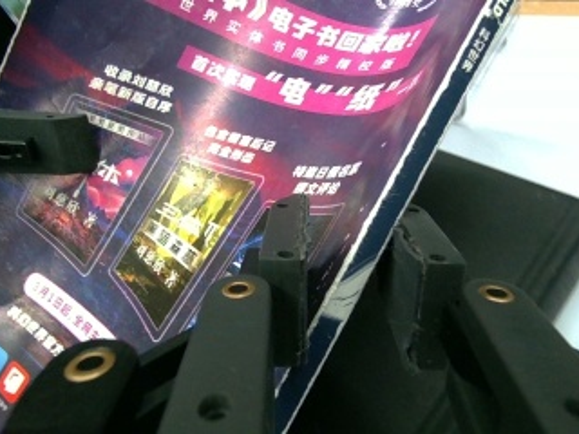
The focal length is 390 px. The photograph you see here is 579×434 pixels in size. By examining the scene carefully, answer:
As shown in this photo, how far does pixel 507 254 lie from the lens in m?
0.152

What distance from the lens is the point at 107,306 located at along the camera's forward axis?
0.527ft

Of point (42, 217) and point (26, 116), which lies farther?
point (42, 217)

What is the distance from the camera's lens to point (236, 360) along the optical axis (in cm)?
5.5

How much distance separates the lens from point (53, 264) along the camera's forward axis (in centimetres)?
17.0

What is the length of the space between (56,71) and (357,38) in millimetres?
122

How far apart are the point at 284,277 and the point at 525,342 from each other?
4.2cm

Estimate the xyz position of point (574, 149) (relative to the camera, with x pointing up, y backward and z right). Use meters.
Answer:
(0.041, -0.225, 0.171)

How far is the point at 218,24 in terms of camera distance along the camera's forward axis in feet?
0.508

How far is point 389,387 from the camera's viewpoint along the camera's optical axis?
0.133 m

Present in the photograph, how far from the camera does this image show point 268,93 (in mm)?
149

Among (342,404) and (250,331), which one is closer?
(250,331)

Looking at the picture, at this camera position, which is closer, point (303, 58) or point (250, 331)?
point (250, 331)

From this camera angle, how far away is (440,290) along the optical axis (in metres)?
0.074

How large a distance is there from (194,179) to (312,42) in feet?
0.224

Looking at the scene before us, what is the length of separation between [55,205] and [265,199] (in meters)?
0.094

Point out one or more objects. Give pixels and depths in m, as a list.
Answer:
- magazine [201, 136]: 0.155 m
- black book [509, 225]: 0.160 m

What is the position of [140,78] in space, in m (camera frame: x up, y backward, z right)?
(0.056, -0.162, -0.060)
